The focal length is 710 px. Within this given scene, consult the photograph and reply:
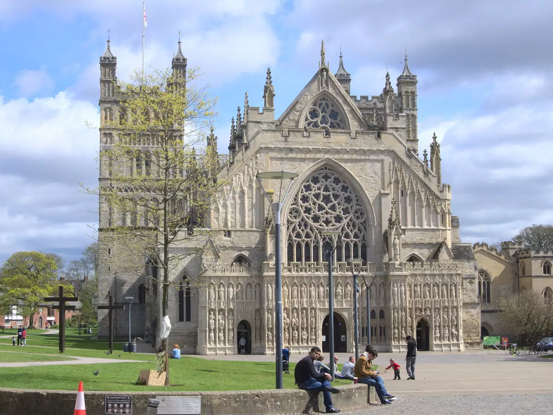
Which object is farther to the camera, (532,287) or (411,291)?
(532,287)

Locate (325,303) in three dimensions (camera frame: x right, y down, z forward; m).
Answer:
(3.29, 6.44, 47.42)

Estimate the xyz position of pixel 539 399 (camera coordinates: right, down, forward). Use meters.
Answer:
(7.38, 5.40, 19.82)

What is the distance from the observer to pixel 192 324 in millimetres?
47701

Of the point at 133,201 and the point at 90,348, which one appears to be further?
the point at 90,348

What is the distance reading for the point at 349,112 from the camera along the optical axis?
52048mm

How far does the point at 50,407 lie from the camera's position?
15344 millimetres

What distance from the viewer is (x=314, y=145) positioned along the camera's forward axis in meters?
50.5

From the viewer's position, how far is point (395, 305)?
47.9m

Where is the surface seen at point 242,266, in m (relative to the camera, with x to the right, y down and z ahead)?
(-2.31, 3.95, 47.31)

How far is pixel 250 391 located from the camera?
54.4 ft

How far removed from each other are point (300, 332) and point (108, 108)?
30.7m

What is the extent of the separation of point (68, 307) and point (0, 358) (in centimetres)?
752

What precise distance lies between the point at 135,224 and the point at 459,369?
3406cm

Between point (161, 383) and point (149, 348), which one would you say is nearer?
point (161, 383)

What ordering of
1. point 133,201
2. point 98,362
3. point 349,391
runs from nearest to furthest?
point 349,391
point 133,201
point 98,362

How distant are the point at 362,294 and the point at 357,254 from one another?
3.60 metres

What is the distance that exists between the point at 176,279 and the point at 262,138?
11566 mm

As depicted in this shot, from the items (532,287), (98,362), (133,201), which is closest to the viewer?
(133,201)

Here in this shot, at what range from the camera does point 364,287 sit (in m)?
48.2

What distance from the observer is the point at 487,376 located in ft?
90.4

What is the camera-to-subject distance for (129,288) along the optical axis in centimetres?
6333

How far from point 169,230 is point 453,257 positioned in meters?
30.0
